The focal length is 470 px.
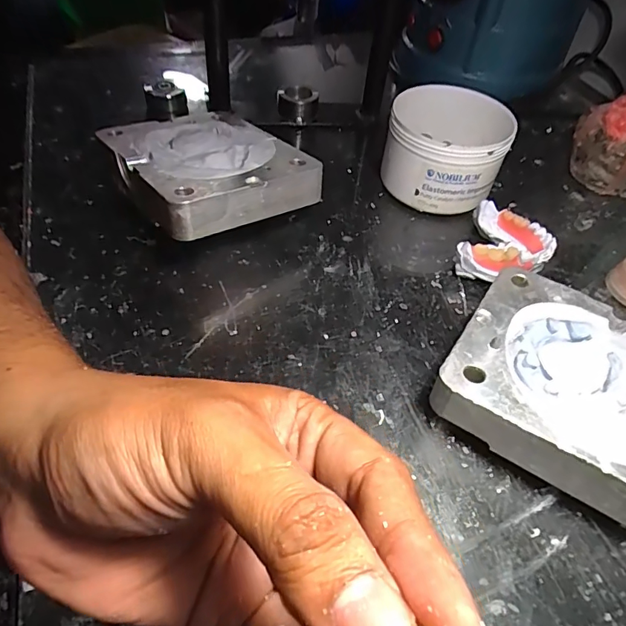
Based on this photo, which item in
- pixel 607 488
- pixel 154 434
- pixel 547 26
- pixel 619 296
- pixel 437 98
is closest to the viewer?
pixel 154 434

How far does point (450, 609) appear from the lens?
0.084 meters

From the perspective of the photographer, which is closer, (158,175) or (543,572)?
(543,572)

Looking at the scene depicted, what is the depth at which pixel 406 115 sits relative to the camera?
1.208 ft

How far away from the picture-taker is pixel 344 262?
32.6 cm

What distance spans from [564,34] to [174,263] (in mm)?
430

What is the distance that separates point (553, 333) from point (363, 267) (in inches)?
4.92

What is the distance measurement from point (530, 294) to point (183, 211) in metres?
0.203

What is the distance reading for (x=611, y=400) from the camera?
22.6cm

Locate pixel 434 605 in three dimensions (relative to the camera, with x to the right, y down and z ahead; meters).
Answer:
(0.022, 0.053, 0.085)

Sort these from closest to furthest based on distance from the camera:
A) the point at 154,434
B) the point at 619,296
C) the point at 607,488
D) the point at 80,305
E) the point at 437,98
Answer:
1. the point at 154,434
2. the point at 607,488
3. the point at 80,305
4. the point at 619,296
5. the point at 437,98

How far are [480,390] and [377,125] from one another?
0.295 meters

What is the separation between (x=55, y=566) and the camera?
132 mm

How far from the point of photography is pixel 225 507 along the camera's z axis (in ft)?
0.343

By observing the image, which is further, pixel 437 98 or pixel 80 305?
pixel 437 98

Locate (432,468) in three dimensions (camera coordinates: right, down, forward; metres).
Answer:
(0.060, 0.078, 0.236)

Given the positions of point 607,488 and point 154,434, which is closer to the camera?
point 154,434

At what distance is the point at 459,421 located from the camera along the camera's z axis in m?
0.235

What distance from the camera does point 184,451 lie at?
4.42 inches

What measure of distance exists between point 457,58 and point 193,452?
46.3cm

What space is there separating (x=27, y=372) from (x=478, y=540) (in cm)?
19.9

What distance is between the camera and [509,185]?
1.314 ft

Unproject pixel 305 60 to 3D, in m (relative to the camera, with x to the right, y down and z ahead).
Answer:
(-0.009, -0.290, 0.539)
